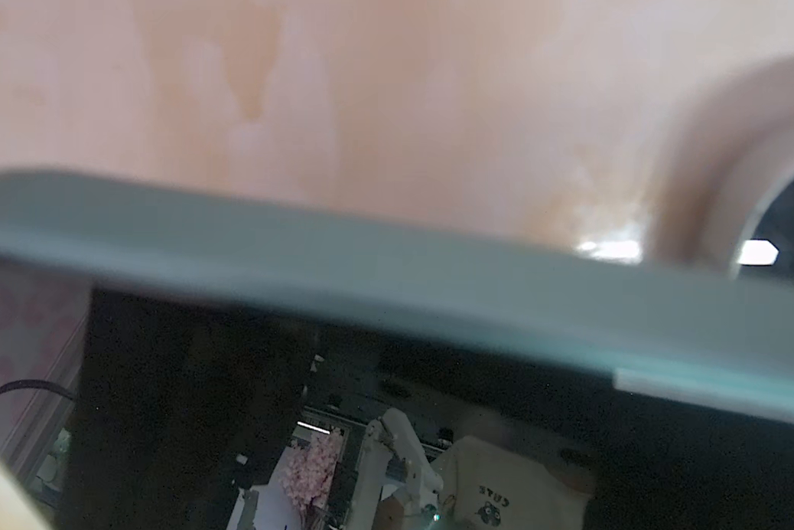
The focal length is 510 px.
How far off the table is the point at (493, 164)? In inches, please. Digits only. 0.0
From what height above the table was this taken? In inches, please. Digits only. 2.6
